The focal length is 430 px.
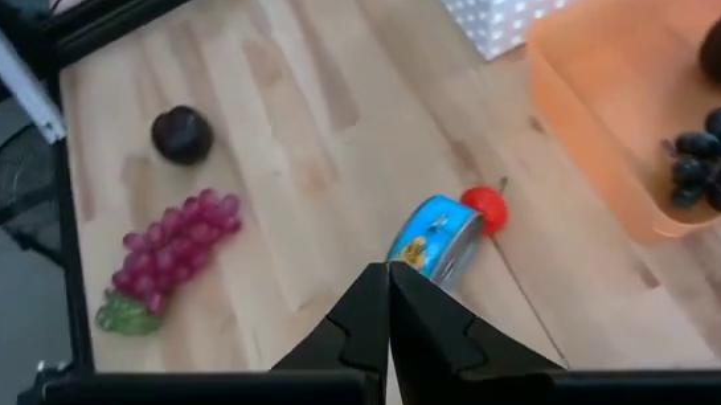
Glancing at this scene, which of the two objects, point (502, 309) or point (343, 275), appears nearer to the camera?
point (502, 309)

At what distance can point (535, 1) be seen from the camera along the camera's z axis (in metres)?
0.361

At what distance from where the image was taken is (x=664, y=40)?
0.375m

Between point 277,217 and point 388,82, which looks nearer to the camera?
point 277,217

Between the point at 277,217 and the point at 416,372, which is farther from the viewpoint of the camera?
the point at 277,217

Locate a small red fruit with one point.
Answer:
(484, 211)

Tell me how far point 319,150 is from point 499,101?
170 millimetres

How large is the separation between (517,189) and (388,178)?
0.109 m

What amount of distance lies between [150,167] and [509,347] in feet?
1.515

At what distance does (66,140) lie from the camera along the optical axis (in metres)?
0.496

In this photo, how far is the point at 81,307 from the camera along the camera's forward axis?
404 millimetres

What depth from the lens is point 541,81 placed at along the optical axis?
0.341 m

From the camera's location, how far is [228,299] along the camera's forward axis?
374 millimetres

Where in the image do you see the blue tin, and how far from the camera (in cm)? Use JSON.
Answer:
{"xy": [437, 242], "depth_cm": 26.6}

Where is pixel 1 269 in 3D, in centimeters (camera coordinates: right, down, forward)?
(-119.9, 22.4, 140.0)

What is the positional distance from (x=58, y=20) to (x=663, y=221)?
2.267ft

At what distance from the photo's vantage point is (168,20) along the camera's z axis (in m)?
0.537

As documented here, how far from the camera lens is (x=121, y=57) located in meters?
0.531

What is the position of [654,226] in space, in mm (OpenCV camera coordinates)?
(191, 16, 279)
